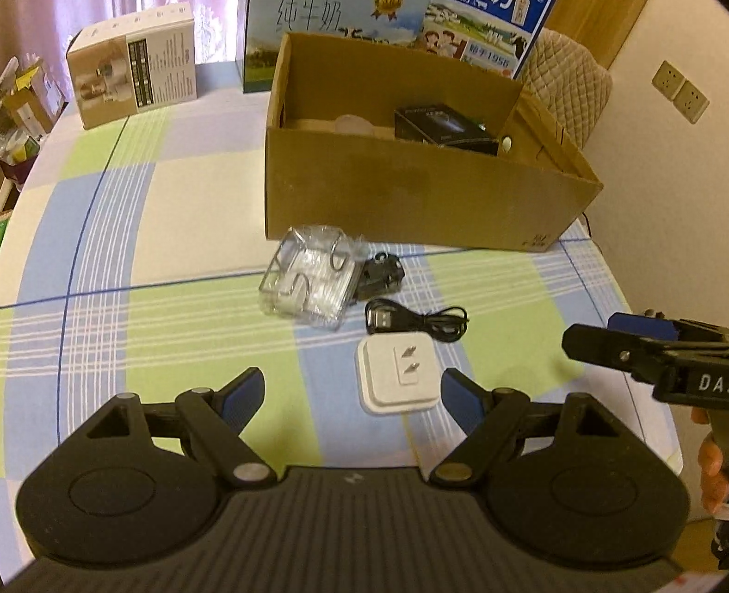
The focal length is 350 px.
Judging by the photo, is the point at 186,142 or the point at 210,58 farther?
the point at 210,58

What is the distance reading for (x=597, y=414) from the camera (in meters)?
0.07

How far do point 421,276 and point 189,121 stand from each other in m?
0.36

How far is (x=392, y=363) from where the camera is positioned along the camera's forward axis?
0.25 metres

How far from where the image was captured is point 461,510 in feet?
0.17

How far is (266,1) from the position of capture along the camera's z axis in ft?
1.01

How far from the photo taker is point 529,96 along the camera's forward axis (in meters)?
0.38

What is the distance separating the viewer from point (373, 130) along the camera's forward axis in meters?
0.43

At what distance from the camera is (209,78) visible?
0.44 m

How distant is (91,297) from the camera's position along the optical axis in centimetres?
24.3

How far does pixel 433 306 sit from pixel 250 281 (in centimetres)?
16.9

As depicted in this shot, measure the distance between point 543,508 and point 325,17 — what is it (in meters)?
0.53

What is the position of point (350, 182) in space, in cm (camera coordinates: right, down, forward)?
(-1.0, -8.9, 26.1)

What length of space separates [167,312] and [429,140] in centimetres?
30.8

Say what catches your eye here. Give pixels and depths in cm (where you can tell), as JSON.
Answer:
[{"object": "white plug adapter", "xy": [398, 374], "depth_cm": 25.0}, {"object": "black USB cable", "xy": [417, 322]}, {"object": "open cardboard box", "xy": [410, 199], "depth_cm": 28.6}, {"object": "white product box", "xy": [132, 86], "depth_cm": 32.3}, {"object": "black box", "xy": [440, 123], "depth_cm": 36.5}, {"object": "clear plastic case", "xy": [310, 283]}]

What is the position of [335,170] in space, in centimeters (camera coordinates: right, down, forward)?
(-2.1, -9.5, 24.7)

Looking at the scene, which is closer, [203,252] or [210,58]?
[203,252]

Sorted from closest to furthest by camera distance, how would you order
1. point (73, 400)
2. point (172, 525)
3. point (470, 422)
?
point (172, 525) → point (470, 422) → point (73, 400)
